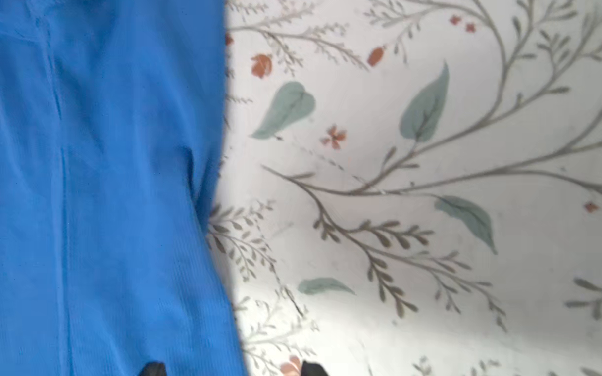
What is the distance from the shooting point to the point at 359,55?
0.524 feet

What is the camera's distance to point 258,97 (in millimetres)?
164

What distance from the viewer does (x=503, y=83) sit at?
0.153m

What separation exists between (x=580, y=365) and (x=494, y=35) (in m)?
0.121

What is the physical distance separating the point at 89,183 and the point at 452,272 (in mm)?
176

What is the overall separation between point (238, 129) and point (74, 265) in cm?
11.1

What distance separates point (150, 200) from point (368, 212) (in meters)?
0.101

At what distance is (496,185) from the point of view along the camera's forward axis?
150 mm

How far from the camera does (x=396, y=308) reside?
151mm

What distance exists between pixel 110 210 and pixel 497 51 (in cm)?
18.7

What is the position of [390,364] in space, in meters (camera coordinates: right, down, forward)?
(0.036, 0.069, 0.149)

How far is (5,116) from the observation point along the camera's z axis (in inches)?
6.56

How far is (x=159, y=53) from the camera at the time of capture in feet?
0.543

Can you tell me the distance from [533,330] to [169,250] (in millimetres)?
149

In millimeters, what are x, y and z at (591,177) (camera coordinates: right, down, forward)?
(104, -3, 147)

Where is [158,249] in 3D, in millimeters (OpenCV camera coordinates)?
(-68, 27, 148)

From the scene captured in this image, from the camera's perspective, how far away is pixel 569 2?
0.499 ft

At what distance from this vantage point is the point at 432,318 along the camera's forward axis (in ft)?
0.489
